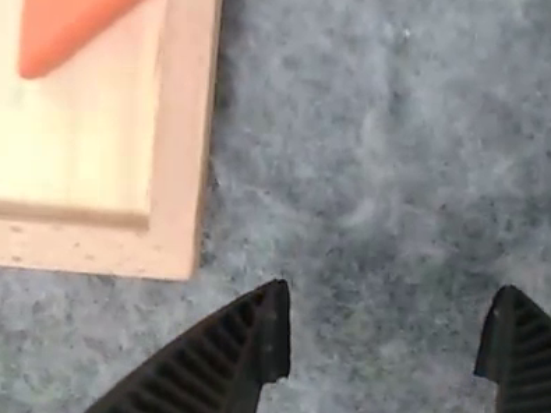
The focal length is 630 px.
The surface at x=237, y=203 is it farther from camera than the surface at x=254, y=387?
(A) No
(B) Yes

B

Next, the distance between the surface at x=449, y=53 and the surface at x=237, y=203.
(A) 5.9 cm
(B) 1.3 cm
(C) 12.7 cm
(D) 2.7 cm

A

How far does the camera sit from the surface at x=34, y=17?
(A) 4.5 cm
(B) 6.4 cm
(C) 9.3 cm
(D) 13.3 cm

D

